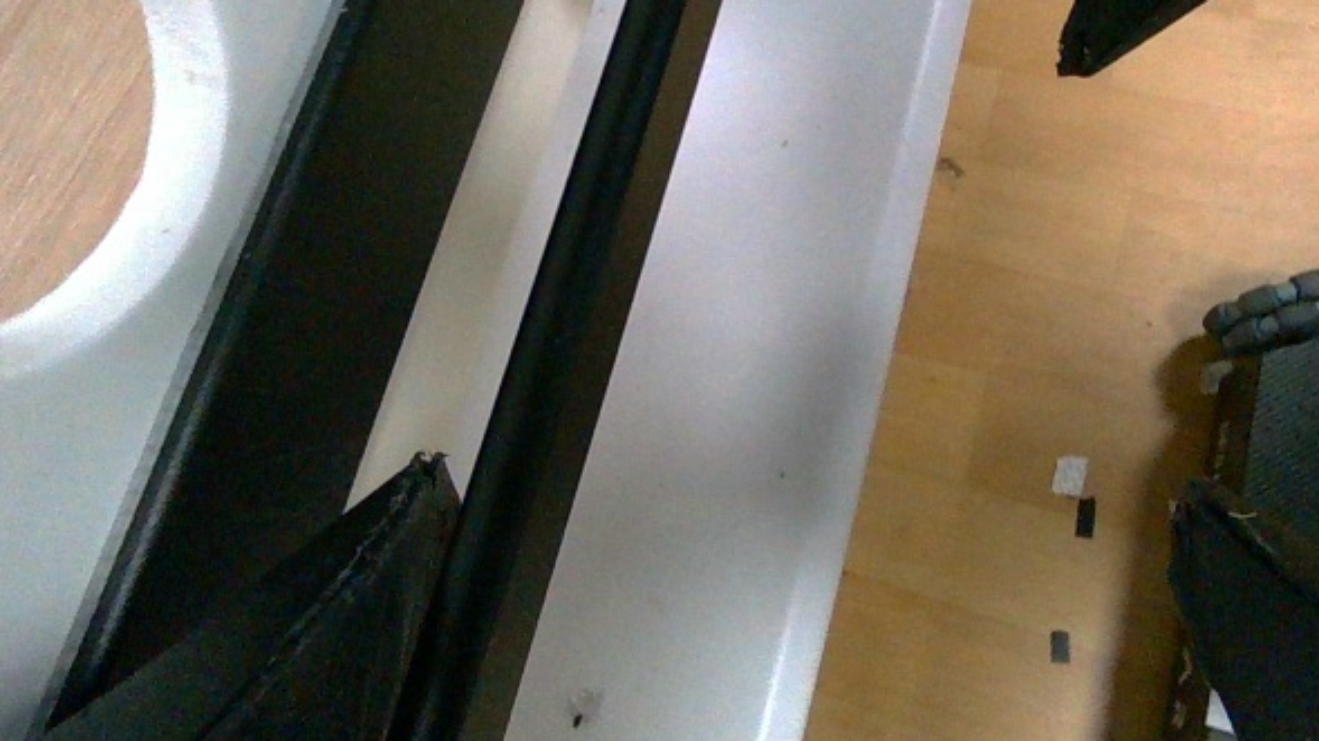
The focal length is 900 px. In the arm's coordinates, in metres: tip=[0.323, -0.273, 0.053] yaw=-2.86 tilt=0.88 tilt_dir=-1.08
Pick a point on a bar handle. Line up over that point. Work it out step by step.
Bar handle: pixel (585, 292)
Going straight down, the gripper lands at: (918, 576)
Error right in the image ~ -0.021 m
Error up in the image ~ 0.018 m
Image right, in the arm's axes = (cos(yaw), sin(yaw)) = (cos(-2.86), sin(-2.86)) = (-0.961, -0.278)
Image up, in the arm's axes = (-sin(yaw), cos(yaw)) = (0.278, -0.961)
Move = error right * image right + error up * image up = -0.021 * (-0.961, -0.278) + 0.018 * (0.278, -0.961) = (0.025, -0.011) m
New position = tip + move = (0.323, -0.273) + (0.025, -0.011) = (0.348, -0.284) m
Distance to move = sqrt(0.025**2 + (-0.011)**2) = 0.027 m
Lined up before the move (within 0.02 m)? 0.027 >= 0.02, so no
